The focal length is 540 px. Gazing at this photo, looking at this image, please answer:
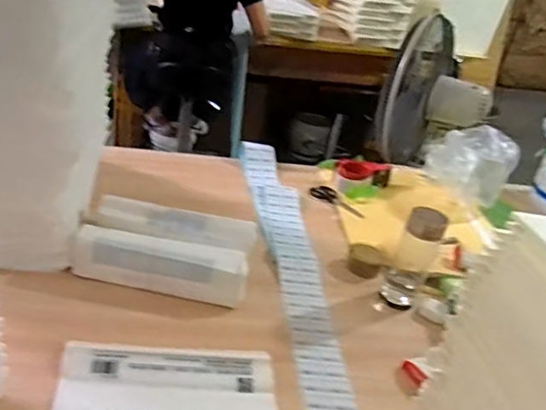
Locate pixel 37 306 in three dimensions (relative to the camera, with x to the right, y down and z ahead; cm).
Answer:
(-36.8, 15.9, 80.1)

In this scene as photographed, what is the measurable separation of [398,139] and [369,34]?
126.6cm

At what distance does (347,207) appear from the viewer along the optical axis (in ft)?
4.261

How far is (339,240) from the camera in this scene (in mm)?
1156

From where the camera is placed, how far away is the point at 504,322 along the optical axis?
629 millimetres

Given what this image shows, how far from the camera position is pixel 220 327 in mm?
875

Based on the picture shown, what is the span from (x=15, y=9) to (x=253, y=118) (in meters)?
2.126

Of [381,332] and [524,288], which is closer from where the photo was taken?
[524,288]

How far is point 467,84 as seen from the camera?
5.085ft

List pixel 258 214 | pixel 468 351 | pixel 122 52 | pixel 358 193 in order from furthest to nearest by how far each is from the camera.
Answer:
pixel 122 52, pixel 358 193, pixel 258 214, pixel 468 351

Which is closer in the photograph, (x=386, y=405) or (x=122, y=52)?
(x=386, y=405)

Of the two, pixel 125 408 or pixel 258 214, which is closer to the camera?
pixel 125 408

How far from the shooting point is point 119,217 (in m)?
0.981

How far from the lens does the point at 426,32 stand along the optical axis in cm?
147.7

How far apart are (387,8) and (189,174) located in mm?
1773

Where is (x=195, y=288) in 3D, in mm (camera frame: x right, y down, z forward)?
(-133, 142, 910)

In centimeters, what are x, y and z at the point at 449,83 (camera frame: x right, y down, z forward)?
(47.1, -32.7, 155.1)

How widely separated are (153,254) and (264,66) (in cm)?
191.9

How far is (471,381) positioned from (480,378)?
0.016m

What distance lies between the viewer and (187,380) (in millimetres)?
759

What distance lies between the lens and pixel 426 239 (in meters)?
0.955

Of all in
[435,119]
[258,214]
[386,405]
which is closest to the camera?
[386,405]

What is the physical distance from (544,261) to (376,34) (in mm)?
2334
